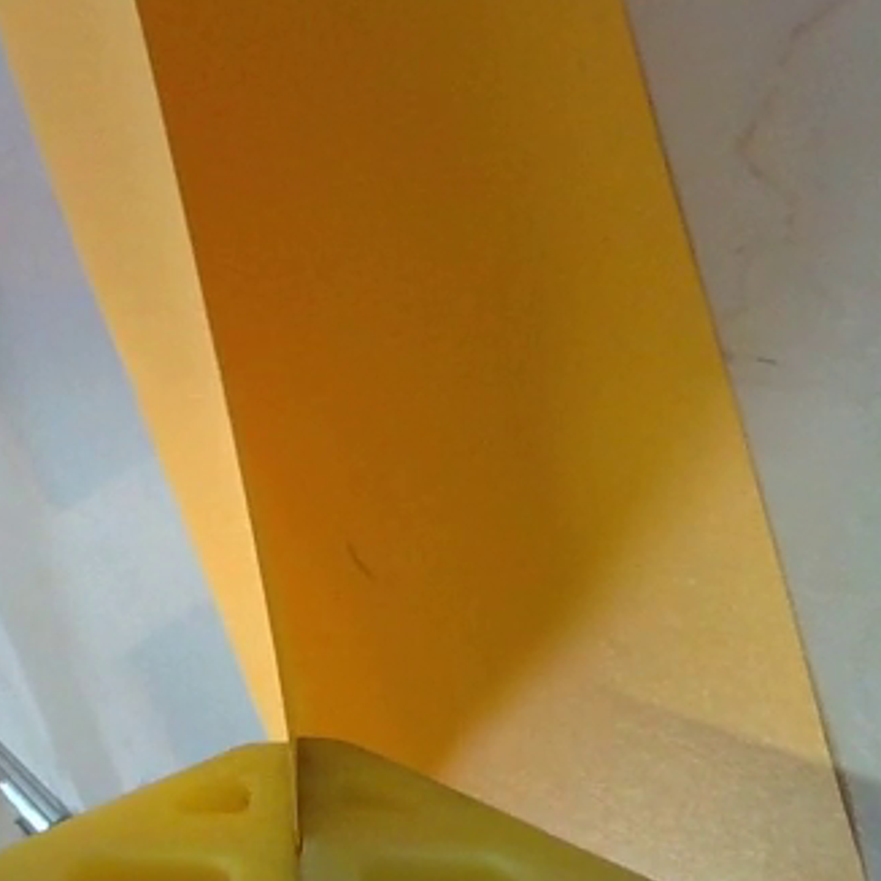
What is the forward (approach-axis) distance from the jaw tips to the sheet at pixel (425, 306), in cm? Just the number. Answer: 1.7
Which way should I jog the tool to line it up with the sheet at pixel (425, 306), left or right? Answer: right
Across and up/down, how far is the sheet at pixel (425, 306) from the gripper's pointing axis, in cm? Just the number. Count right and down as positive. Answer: 1.1, -4.0
